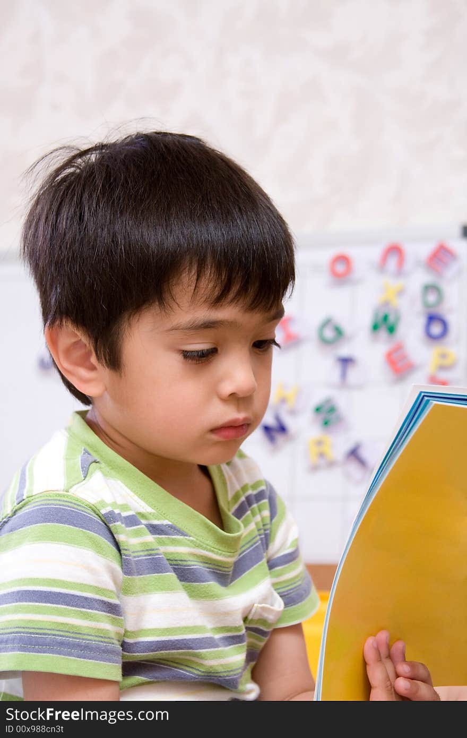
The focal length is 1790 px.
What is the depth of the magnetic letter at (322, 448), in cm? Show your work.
Edge pixels: (320, 435), (320, 463)
True span ~ 3.8 cm
Apparent span = 463 - 435 = 28 px
Distance from the camera = focal length * true span / apparent span = 1790 * 3.8 / 28 = 242.9 cm
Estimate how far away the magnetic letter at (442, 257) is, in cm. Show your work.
Edge pixels: (450, 247), (431, 271)
True span ~ 4.1 cm
Apparent span = sqrt((450 - 431)**2 + (271 - 247)**2) = 31 px
Distance from the camera = focal length * true span / apparent span = 1790 * 4.1 / 31 = 236.7 cm
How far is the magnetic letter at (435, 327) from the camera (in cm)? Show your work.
Edge pixels: (436, 312), (436, 342)
True span ~ 3.9 cm
Apparent span = 342 - 312 = 30 px
Distance from the camera = focal length * true span / apparent span = 1790 * 3.9 / 30 = 232.7 cm
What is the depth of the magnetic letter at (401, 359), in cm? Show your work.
Edge pixels: (391, 347), (406, 374)
True span ~ 4.2 cm
Apparent span = sqrt((406 - 391)**2 + (374 - 347)**2) = 31 px
Distance from the camera = focal length * true span / apparent span = 1790 * 4.2 / 31 = 242.5 cm
